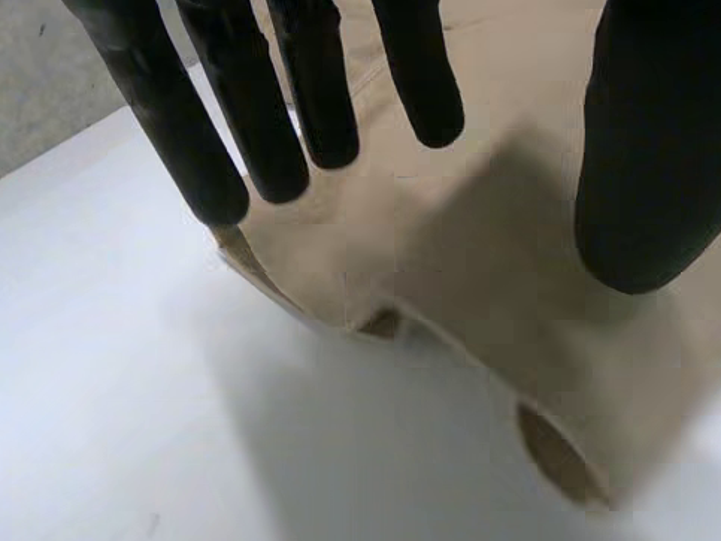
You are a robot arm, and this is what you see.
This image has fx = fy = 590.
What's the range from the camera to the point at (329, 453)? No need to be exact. 17 centimeters
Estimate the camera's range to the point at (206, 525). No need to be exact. 17 centimeters
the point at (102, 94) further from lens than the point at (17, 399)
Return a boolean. true
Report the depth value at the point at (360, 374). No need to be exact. 19 centimeters
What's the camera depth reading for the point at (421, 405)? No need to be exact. 17 centimeters
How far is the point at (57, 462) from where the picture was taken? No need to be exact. 22 centimeters
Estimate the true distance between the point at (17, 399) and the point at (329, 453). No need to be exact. 16 centimeters
